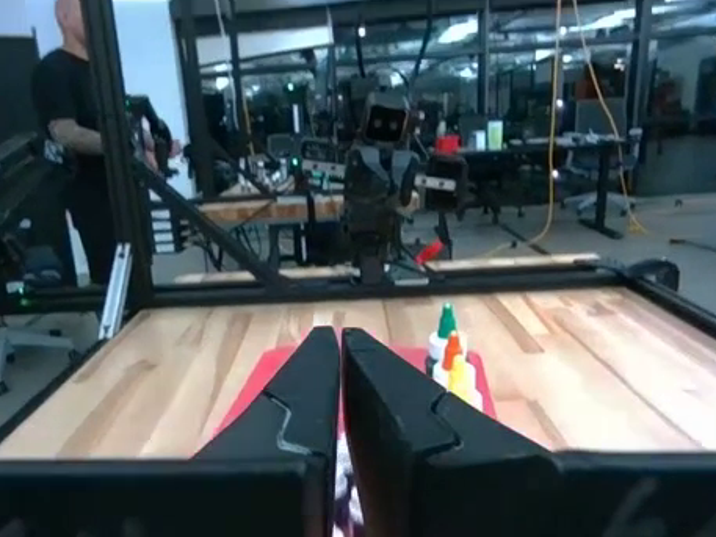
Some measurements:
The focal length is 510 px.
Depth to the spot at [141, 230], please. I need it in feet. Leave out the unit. 2.4
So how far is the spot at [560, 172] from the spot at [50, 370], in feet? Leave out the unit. 14.1
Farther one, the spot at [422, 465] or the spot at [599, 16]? spot at [599, 16]
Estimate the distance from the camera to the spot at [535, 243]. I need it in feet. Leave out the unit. 13.1
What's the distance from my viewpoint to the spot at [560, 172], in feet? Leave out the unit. 15.7
